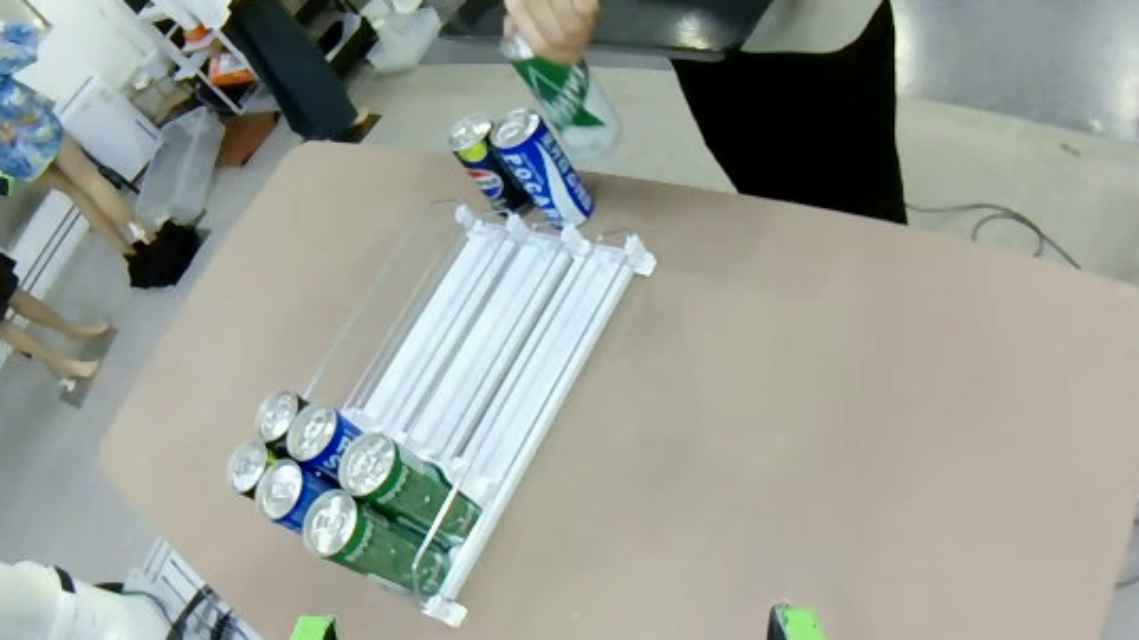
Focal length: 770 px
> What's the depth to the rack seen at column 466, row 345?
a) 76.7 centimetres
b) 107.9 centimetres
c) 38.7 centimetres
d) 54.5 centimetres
a
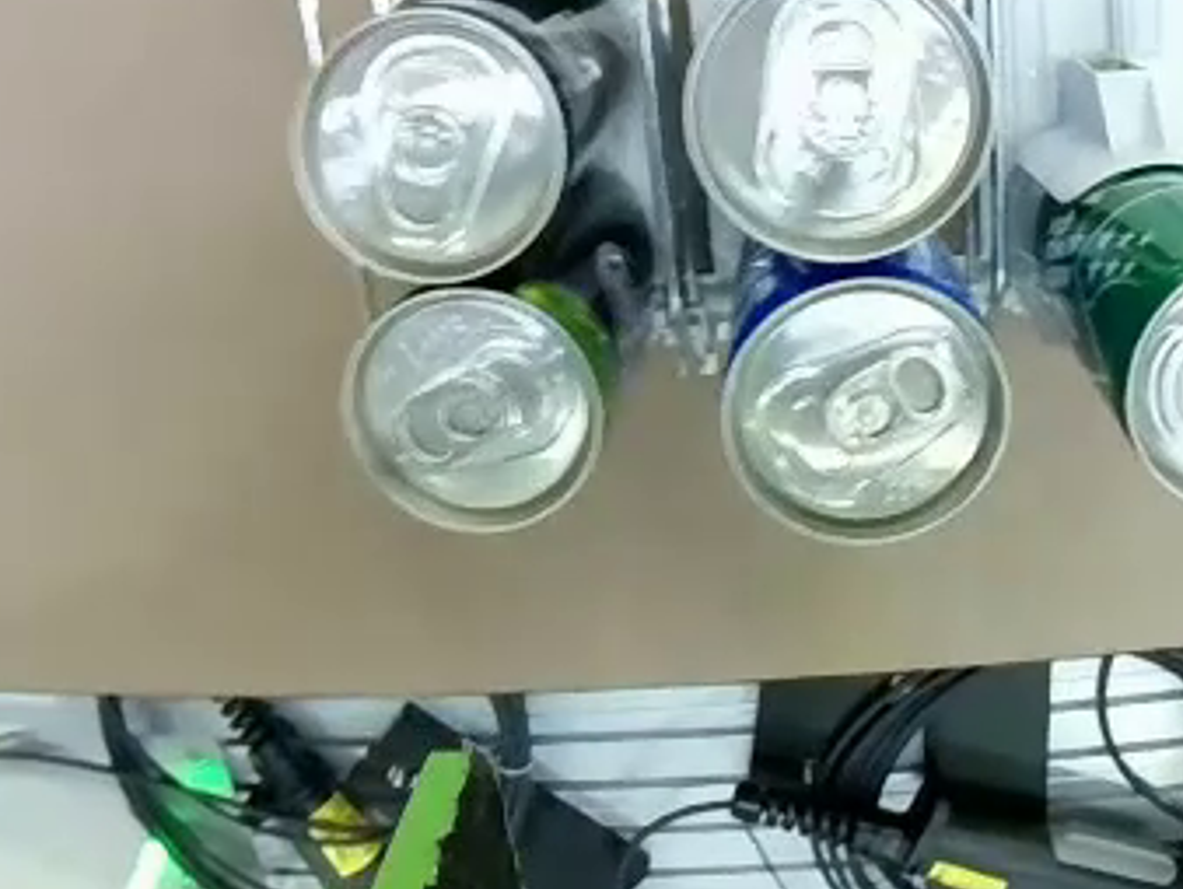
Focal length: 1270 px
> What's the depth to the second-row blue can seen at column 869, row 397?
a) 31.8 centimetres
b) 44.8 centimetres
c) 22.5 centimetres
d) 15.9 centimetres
c
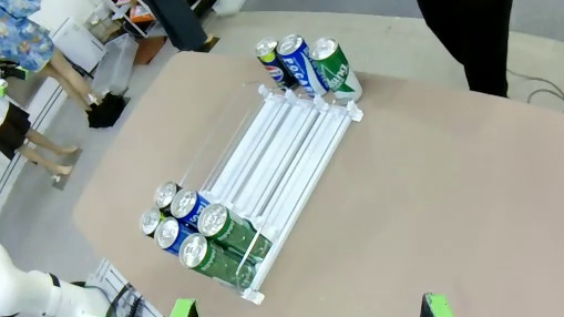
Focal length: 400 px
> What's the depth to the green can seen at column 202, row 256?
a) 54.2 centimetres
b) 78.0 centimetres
a
